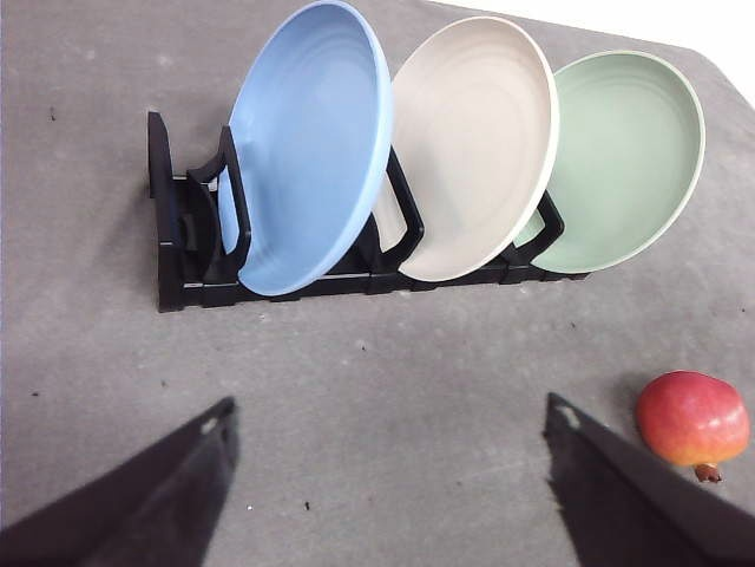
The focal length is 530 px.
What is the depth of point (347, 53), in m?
0.361
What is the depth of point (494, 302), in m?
0.501
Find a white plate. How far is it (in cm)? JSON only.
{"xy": [476, 135], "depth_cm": 43.4}
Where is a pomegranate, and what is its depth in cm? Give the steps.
Pixel: (693, 422)
Endpoints: (669, 460), (718, 379)
Span in the image = sqrt((718 - 669)^2 + (460 - 379)^2) = 95 px
True span ≈ 7.7 cm
Depth = focal length * true span / span in the image = 530 * 7.7 / 95 = 43.0 cm
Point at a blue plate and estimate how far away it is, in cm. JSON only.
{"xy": [313, 111], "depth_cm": 39.9}
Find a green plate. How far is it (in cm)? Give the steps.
Pixel: (632, 126)
Endpoints: (611, 265), (637, 52)
Span in the image = sqrt((637 - 611)^2 + (265 - 52)^2) = 215 px
True span ≈ 18.7 cm
Depth = focal length * true span / span in the image = 530 * 18.7 / 215 = 46.1 cm
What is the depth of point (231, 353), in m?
0.389
